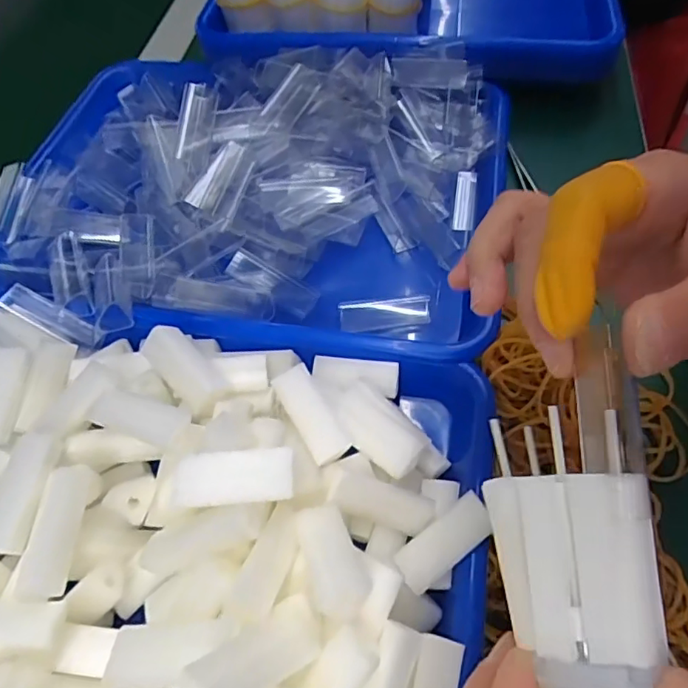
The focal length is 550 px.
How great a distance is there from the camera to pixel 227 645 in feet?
0.64

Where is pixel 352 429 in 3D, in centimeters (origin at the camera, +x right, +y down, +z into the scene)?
(0.5, 3.9, 25.8)

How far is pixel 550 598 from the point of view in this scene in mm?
151

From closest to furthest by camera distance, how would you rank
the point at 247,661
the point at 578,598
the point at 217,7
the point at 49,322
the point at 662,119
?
the point at 578,598
the point at 247,661
the point at 49,322
the point at 217,7
the point at 662,119

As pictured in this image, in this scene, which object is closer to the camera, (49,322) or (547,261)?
(547,261)

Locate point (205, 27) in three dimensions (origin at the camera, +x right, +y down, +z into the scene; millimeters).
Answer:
(-110, -254, 427)

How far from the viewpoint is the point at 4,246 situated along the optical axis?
0.36m

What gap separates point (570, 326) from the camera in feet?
0.49

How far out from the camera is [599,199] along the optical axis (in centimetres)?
15.3

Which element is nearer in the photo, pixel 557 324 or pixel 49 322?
pixel 557 324

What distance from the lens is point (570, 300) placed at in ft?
0.49

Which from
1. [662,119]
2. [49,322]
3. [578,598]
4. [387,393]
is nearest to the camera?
[578,598]

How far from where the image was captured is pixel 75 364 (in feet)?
0.97

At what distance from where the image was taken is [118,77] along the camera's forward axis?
1.461 feet

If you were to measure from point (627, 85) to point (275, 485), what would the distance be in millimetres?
384

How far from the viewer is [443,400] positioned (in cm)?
29.8

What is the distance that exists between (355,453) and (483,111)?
0.29 meters

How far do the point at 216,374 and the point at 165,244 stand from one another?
4.70 inches

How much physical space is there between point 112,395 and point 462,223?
0.24 m

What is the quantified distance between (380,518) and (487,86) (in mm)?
317

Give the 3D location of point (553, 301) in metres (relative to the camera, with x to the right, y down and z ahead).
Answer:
(0.060, -0.012, 0.152)

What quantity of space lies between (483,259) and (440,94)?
0.811 feet
